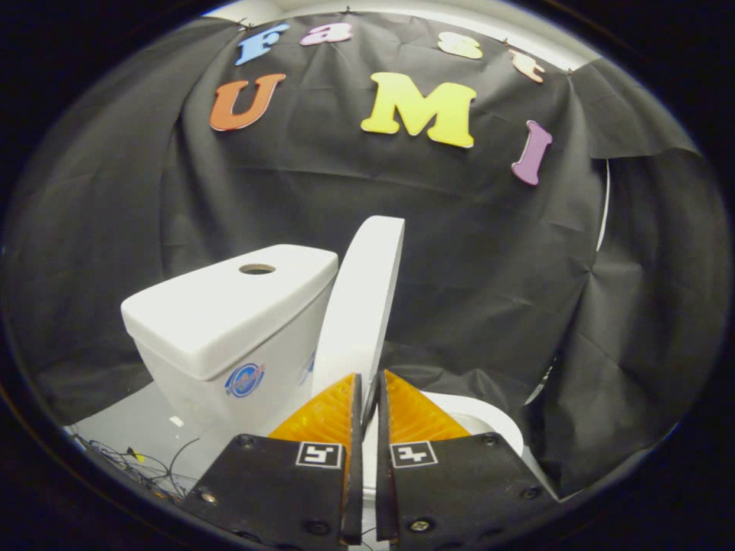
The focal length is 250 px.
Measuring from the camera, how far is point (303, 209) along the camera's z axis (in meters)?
0.884

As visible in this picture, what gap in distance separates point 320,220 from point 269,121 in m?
0.555

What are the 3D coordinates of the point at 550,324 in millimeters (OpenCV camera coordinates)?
(808, 243, 844)

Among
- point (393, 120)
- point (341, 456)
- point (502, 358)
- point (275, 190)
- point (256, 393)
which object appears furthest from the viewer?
point (502, 358)

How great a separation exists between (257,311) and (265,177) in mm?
867

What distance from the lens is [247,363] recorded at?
0.182m

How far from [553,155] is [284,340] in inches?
46.03

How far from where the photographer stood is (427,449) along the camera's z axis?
6.2 centimetres

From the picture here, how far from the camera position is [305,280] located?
0.283 m

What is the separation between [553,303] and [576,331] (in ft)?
0.628

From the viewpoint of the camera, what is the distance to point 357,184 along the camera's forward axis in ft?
2.738

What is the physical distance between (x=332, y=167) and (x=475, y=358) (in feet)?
3.708

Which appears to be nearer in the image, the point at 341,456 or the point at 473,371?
the point at 341,456

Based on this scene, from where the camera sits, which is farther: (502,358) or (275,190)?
(502,358)

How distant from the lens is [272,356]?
8.83 inches

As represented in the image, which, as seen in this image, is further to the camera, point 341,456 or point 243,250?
point 243,250

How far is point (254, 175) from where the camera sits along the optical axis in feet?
2.766

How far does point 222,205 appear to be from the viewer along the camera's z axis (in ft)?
2.891

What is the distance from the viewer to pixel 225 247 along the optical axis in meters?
0.955

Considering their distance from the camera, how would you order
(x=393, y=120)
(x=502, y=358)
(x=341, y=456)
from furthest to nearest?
1. (x=502, y=358)
2. (x=393, y=120)
3. (x=341, y=456)

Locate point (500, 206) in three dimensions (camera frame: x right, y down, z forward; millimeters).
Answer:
(503, -305, 805)

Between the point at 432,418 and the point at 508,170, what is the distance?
39.04 inches

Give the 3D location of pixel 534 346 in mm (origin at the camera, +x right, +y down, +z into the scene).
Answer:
(772, 373, 900)
